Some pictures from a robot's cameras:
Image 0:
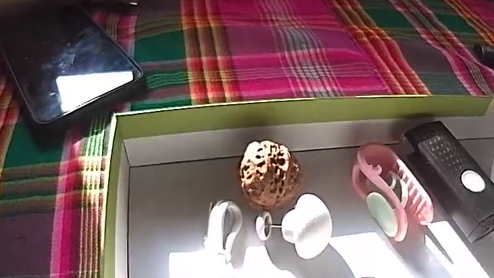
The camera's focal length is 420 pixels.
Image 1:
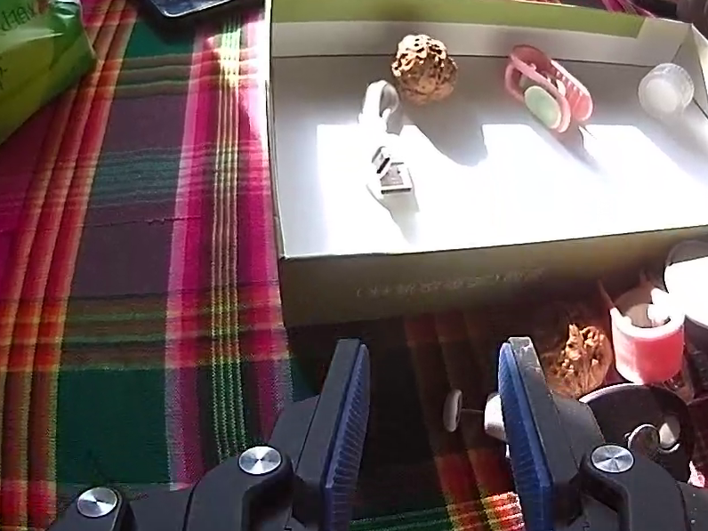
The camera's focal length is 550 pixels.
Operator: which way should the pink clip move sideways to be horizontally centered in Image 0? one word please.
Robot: left
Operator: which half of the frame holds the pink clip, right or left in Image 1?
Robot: right
